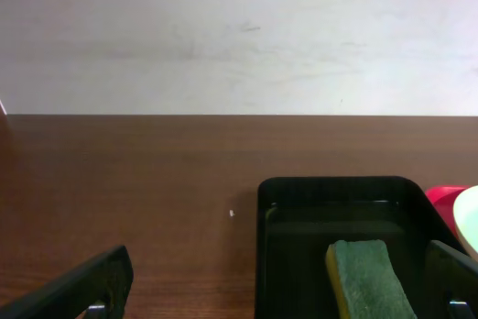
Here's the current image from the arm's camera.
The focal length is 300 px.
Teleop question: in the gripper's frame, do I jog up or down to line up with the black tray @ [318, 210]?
Move the gripper down.
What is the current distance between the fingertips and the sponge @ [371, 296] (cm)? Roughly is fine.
My estimate: 18 centimeters.
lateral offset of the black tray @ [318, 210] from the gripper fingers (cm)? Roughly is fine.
Should be 5 centimeters to the right.
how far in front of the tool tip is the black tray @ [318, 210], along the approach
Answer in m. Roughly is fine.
Around 0.23 meters forward.
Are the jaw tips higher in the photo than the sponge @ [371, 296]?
Yes.
